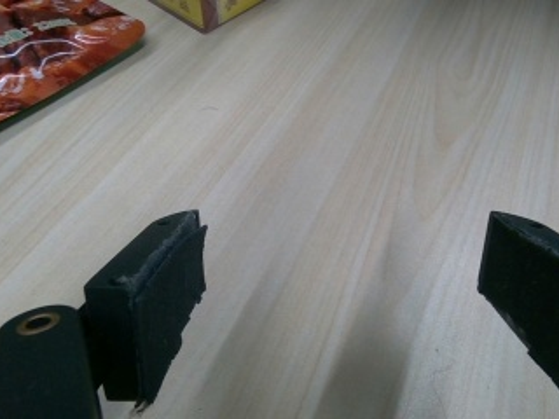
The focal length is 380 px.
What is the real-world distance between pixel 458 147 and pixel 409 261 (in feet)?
0.216

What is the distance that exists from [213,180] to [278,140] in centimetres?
3.4

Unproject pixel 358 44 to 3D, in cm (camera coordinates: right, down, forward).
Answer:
(4.4, -9.0, 20.4)

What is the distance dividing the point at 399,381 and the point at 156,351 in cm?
8.1

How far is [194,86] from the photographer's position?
7.15 inches

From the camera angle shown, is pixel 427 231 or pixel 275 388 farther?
pixel 427 231

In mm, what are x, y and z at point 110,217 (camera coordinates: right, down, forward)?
(-62, 3, 144)

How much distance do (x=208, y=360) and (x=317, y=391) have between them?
35 millimetres

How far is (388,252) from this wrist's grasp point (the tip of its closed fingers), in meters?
0.037

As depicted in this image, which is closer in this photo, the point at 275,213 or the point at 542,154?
the point at 275,213

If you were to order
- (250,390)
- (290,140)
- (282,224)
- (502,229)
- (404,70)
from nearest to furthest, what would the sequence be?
(502,229) < (250,390) < (282,224) < (290,140) < (404,70)

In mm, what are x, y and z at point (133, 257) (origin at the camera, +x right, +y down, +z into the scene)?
(-27, 9, 74)

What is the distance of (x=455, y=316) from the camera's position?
128mm

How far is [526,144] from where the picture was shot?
171mm

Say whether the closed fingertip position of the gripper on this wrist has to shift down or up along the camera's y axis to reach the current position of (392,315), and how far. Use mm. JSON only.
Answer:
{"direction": "down", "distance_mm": 29}

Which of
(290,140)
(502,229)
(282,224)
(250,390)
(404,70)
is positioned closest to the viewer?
(502,229)

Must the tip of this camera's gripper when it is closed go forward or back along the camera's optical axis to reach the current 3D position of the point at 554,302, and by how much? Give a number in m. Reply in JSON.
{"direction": "back", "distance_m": 0.044}

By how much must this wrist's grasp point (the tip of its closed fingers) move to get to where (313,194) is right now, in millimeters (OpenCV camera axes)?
(-5, -14, 40)

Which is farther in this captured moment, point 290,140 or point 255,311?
point 290,140

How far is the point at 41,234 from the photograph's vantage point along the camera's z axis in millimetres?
140

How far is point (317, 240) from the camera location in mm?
142

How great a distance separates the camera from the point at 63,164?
0.511 feet

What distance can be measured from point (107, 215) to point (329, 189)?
85mm

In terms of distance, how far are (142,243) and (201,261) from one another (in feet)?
0.058

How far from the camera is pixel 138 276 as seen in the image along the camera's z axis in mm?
68

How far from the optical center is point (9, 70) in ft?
0.559

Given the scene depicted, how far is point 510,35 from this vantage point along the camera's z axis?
8.52 inches
